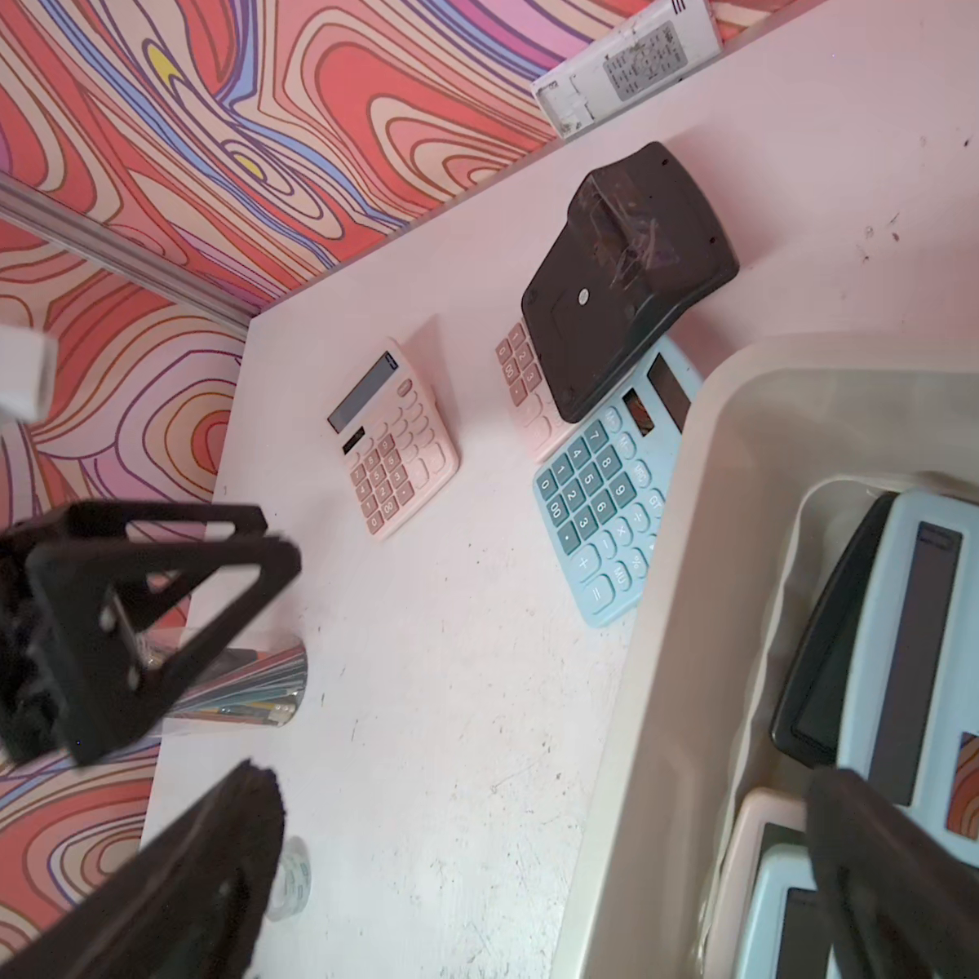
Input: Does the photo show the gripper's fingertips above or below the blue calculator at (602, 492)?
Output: below
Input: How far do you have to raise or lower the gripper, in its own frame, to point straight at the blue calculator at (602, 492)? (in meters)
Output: down 0.074 meters
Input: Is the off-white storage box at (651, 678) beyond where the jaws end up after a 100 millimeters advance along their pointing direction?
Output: no
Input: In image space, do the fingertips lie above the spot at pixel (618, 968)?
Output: yes
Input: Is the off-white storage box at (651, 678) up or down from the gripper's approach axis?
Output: down
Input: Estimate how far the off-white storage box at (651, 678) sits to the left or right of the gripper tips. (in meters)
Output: right 0.032 meters
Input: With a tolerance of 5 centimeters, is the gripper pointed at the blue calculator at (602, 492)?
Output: no
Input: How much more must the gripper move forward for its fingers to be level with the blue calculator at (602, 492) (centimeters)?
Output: 25.8 centimeters
